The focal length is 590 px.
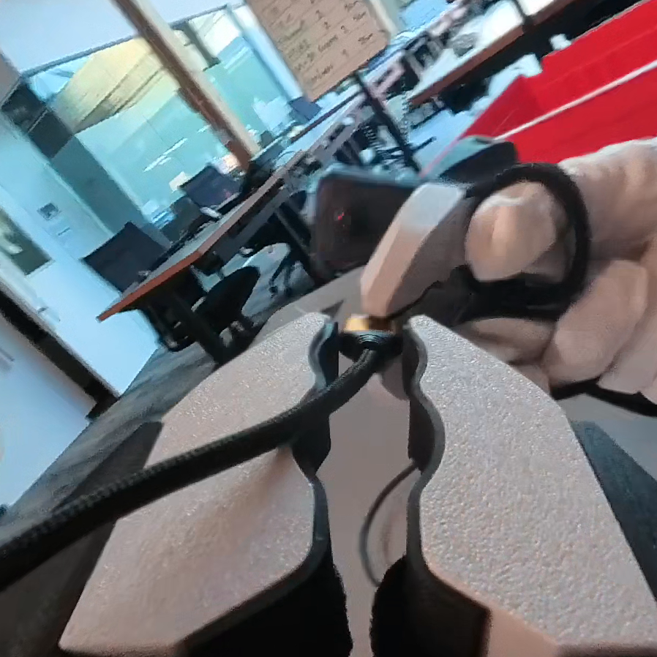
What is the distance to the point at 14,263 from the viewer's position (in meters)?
5.055

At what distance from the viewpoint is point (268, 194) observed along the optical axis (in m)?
2.996

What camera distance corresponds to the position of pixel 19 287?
4.857m

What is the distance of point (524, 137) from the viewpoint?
444 millimetres

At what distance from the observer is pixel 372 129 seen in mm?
4526

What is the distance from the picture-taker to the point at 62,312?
16.893ft

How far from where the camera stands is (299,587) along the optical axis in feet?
0.222

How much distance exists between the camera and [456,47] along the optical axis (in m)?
1.861
